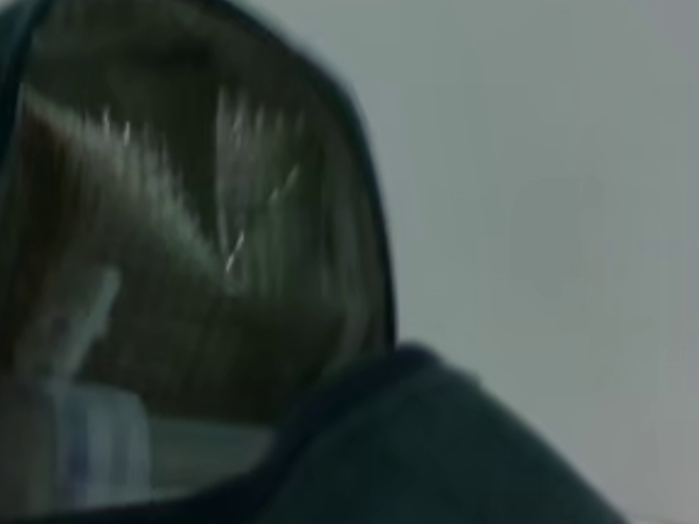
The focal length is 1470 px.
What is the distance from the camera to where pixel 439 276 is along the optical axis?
0.576 meters

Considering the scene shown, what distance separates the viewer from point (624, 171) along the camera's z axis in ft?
1.658

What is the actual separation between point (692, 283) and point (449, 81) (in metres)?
0.119

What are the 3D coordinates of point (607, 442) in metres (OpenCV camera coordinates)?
(0.092, 0.064, 0.537)

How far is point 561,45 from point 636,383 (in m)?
0.120

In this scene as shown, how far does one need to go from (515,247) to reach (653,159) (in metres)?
0.070

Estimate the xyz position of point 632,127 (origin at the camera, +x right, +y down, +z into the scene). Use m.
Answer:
(0.094, -0.045, 0.499)

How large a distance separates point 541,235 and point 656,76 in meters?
0.076

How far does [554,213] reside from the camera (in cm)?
53.0

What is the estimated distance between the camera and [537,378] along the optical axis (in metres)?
0.554

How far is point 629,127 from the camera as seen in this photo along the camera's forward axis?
499 millimetres

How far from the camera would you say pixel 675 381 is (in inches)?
20.12

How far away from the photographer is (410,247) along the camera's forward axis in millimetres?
585

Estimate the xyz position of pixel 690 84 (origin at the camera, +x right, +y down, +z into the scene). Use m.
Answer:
(0.109, -0.057, 0.480)

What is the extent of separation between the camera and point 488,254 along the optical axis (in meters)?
0.556

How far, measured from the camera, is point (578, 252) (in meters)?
0.526
